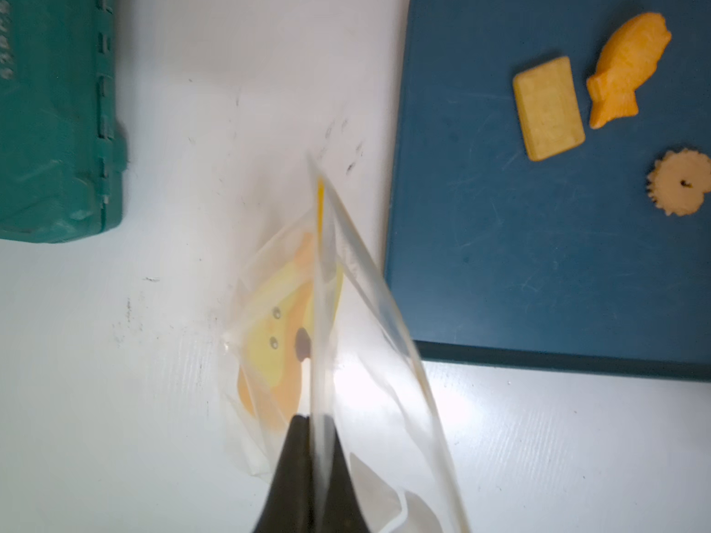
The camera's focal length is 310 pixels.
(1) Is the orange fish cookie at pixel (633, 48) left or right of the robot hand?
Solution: right
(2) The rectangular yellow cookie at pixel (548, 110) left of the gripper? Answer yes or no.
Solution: No.
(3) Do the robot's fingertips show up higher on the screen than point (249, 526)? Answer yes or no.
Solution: Yes.
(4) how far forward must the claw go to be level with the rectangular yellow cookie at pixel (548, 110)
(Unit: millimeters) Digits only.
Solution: 166
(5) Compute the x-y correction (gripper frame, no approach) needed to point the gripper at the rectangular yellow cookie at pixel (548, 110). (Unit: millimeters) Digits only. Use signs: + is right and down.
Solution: 160, -77
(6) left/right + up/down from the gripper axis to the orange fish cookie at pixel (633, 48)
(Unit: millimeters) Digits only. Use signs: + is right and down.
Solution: 204, -111
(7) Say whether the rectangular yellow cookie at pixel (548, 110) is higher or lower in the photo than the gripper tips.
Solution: Higher.
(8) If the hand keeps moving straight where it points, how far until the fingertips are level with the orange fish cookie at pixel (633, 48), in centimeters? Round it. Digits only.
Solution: 17
